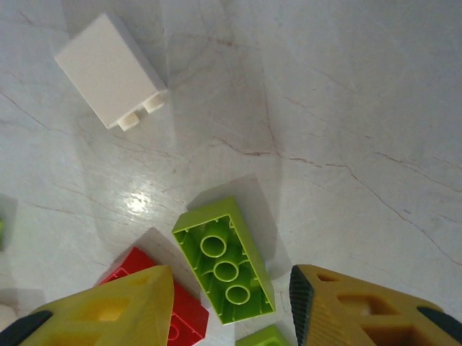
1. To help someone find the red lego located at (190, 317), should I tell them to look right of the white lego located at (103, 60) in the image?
Yes.
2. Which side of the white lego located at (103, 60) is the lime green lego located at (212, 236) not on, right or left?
Left.
